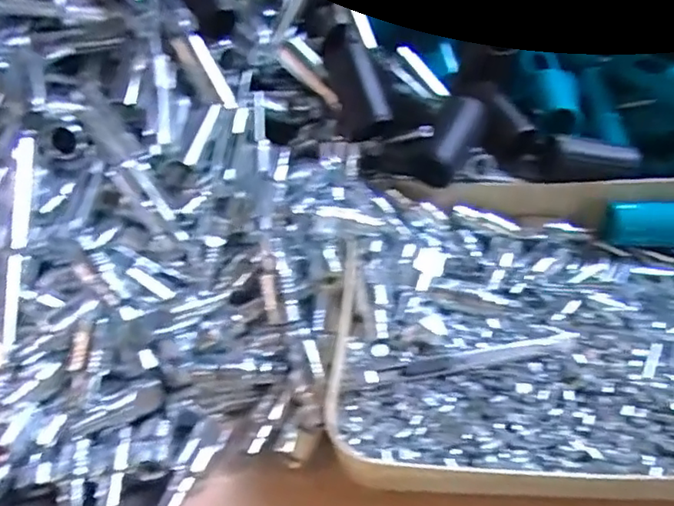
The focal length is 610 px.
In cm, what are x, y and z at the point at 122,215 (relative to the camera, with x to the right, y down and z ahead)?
(-14.1, -2.5, 39.9)

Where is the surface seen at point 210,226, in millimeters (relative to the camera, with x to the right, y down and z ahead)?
(-82, -17, 393)

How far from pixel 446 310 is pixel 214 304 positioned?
0.145 m

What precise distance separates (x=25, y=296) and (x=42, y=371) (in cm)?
4.8

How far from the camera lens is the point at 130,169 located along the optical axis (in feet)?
1.323

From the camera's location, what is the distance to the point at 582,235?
442 millimetres

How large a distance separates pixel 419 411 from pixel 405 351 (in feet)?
0.116

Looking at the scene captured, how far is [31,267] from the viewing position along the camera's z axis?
1.265 feet

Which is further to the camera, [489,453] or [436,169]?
[436,169]

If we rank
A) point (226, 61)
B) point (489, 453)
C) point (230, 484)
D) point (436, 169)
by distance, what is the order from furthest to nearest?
point (226, 61) → point (436, 169) → point (230, 484) → point (489, 453)

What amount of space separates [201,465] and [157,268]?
127mm

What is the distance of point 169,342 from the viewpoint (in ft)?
1.222

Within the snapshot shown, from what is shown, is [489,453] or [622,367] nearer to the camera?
[489,453]

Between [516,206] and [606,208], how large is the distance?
0.207 ft

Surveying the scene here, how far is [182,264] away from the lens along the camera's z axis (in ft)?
1.285

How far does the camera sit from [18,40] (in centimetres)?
46.0

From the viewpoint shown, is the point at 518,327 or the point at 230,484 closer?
the point at 230,484

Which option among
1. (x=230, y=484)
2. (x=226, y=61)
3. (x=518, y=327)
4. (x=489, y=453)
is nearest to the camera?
(x=489, y=453)

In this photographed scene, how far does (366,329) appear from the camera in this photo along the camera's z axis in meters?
0.368

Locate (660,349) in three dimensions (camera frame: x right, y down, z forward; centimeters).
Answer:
(18.2, 5.4, 34.2)

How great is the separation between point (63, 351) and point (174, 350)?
0.207 feet

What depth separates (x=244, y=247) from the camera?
1.291 ft

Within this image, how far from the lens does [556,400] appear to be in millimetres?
330
